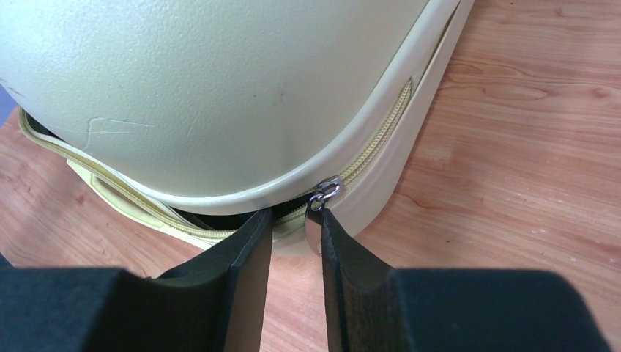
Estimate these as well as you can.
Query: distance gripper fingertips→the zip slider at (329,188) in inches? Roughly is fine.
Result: 1 inch
